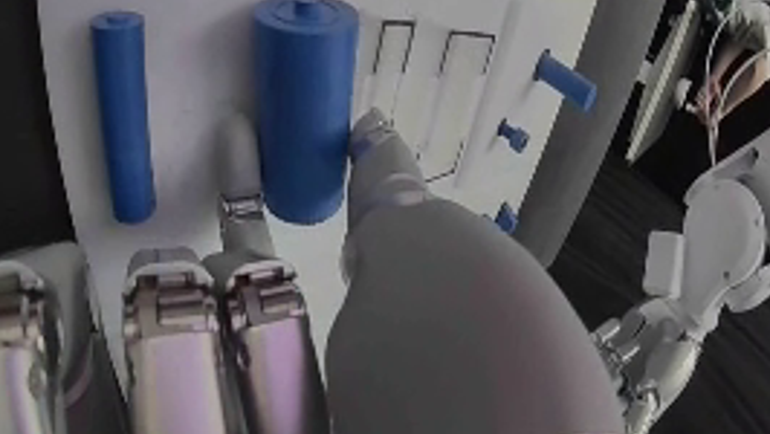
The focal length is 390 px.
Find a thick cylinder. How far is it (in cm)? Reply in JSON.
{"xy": [305, 105], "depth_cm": 11.6}
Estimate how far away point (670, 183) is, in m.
2.015
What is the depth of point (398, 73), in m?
0.176
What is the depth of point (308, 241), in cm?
19.2
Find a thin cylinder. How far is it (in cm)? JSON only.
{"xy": [120, 117], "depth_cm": 9.4}
